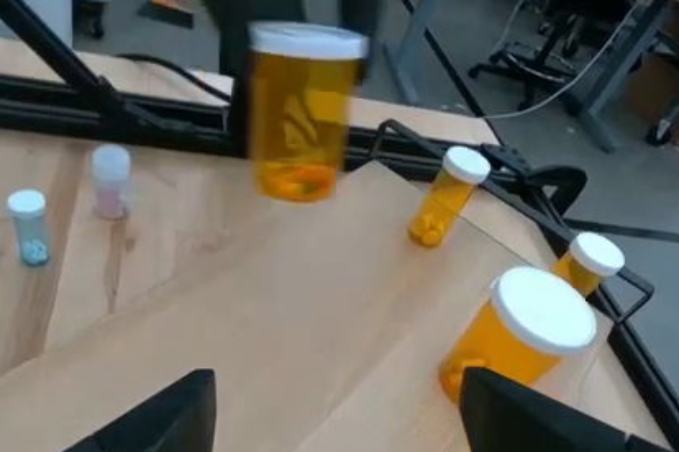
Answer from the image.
Which half of the photo should I crop off to remove the white cap located at column 543, row 310, left or right?
(A) left (B) right
(B)
For someone being photographed and looking back at this camera, is the white cap located at column 543, row 310 on their right or left?
(A) left (B) right
(A)
